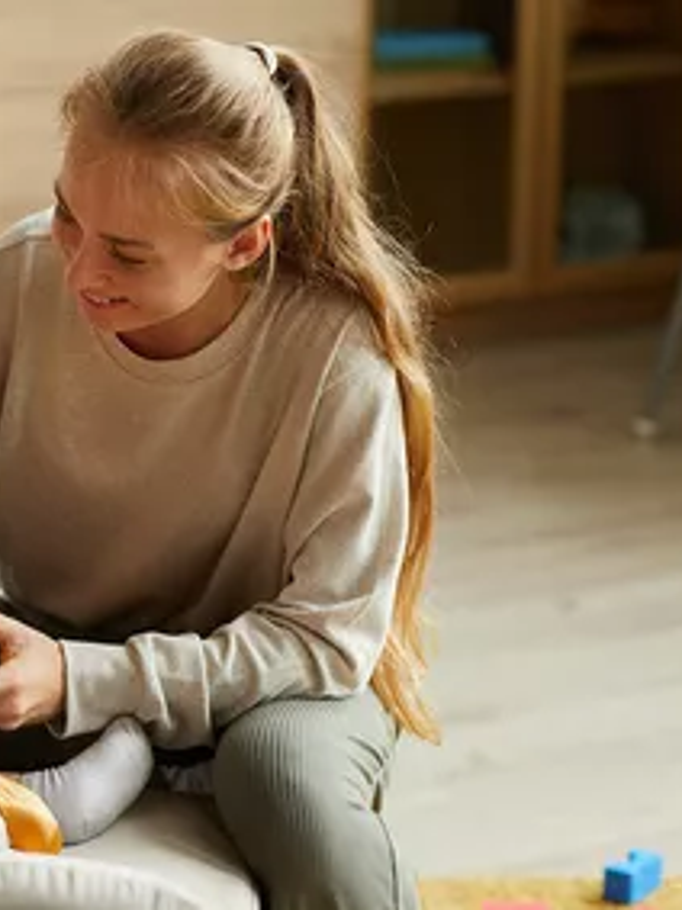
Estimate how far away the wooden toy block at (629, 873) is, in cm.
281.8
